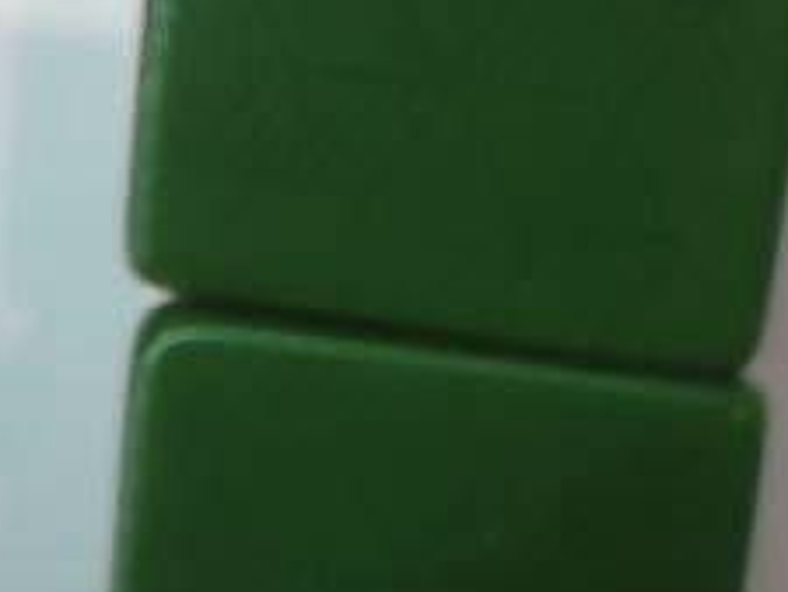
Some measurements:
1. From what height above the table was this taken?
The lens's height over the table is 5.9in.
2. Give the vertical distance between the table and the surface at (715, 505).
Measured up from the table, the surface at (715, 505) is at 1.8in.
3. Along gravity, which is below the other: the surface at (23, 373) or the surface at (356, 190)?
The one that's lower is the surface at (23, 373).
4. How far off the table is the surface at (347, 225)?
The surface at (347, 225) is 1.8in above the table.
